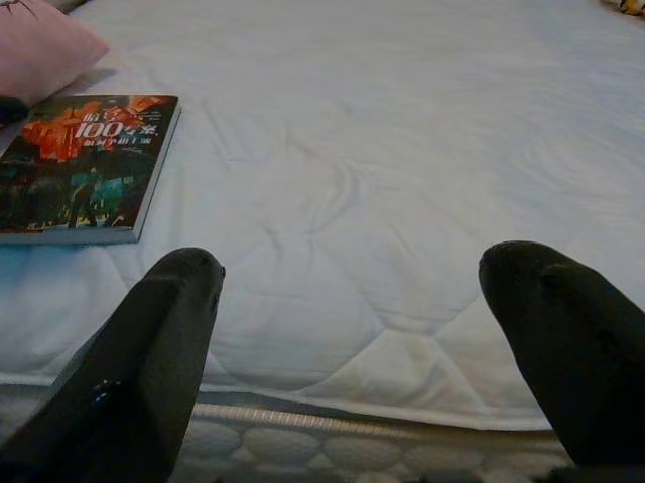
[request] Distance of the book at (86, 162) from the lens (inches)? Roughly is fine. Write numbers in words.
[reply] fourteen inches
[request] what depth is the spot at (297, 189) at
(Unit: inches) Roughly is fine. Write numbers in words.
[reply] fourteen inches
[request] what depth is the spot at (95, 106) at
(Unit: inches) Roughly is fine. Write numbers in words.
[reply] seventeen inches
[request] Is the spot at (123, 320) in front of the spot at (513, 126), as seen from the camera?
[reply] yes
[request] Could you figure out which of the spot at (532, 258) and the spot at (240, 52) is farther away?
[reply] the spot at (240, 52)
